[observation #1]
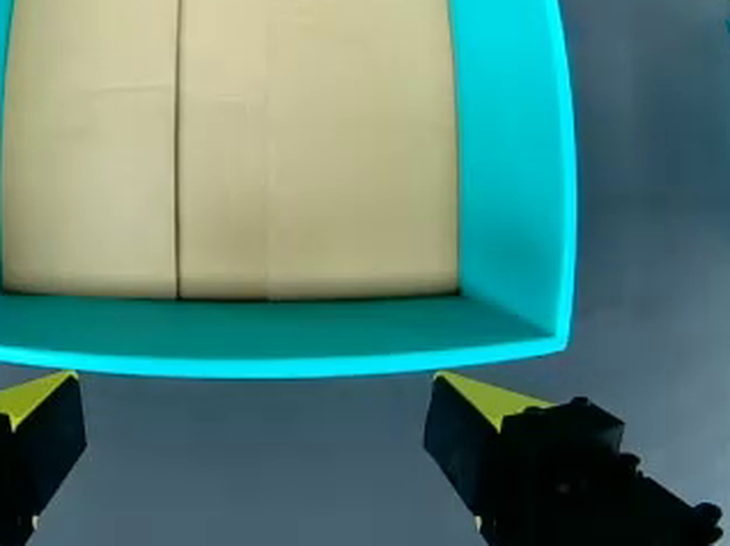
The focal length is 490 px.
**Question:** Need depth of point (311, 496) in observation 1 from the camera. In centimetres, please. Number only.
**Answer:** 38

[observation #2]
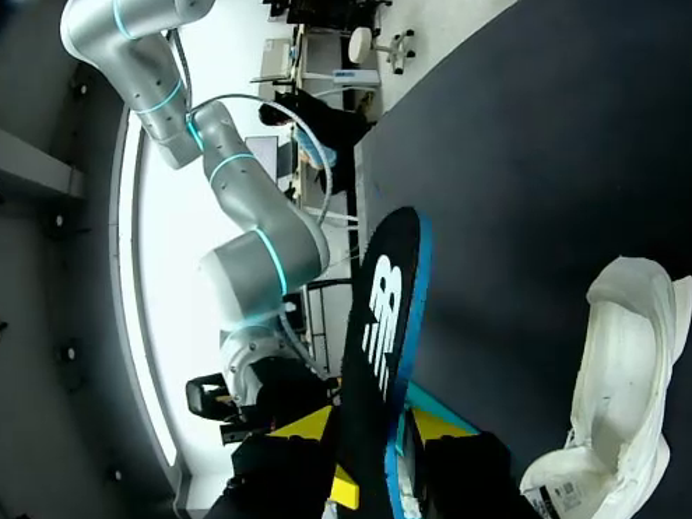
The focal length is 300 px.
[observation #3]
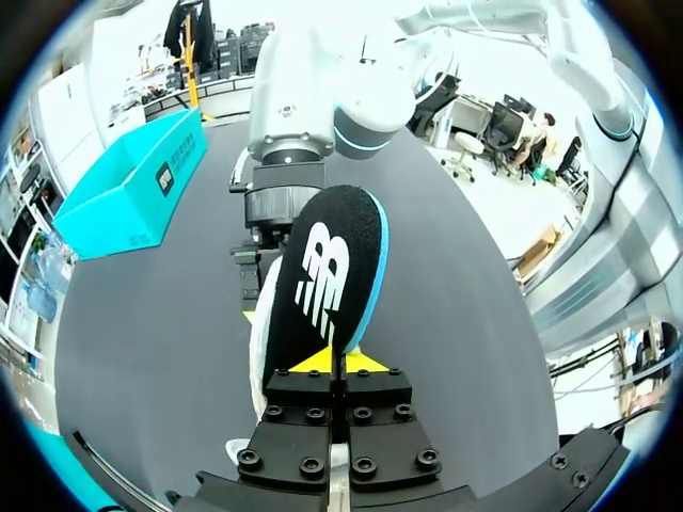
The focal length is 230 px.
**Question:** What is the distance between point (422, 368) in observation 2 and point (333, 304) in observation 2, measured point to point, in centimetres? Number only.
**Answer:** 262

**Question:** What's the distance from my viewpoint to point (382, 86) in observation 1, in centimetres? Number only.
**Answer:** 34

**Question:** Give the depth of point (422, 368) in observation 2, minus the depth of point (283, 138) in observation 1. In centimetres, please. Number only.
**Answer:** 25

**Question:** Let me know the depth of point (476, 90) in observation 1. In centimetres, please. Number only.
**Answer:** 32

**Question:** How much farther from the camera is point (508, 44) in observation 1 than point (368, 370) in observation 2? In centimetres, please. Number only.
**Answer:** 15

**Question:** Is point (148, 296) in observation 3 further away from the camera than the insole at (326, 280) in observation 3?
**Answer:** yes

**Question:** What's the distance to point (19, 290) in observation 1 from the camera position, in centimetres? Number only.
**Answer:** 30

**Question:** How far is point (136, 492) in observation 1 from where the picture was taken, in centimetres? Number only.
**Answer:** 35

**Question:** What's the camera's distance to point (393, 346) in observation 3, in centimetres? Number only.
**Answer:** 27

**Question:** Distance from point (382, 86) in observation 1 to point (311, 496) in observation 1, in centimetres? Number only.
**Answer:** 33

